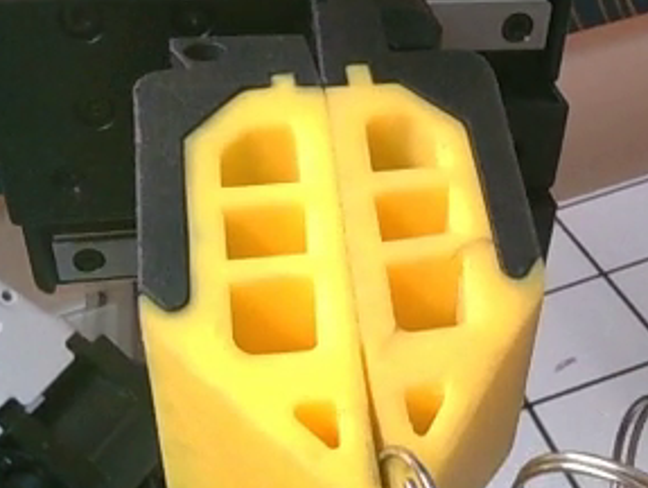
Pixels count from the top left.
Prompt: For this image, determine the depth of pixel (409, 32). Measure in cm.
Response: 13.7 cm.

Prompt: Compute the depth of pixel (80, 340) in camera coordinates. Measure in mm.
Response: 447 mm.

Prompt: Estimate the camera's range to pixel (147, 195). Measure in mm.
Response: 115 mm.

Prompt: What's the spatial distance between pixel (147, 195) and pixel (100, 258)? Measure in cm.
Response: 6.1 cm.

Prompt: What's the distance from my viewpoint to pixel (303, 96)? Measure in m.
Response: 0.125 m.

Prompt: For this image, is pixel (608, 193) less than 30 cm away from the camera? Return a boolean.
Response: False

